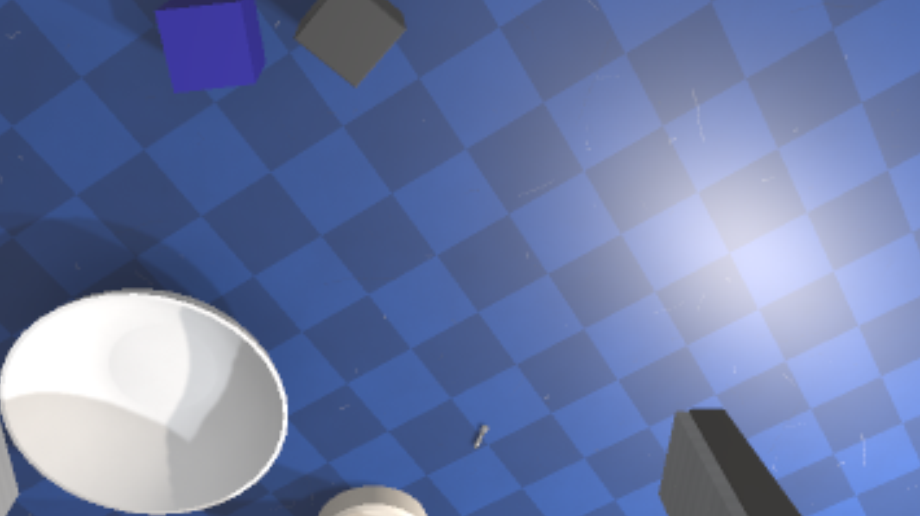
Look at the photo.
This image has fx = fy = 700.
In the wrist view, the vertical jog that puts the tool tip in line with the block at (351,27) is 0.3 cm up.
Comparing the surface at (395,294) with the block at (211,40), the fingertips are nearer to the block at (211,40).
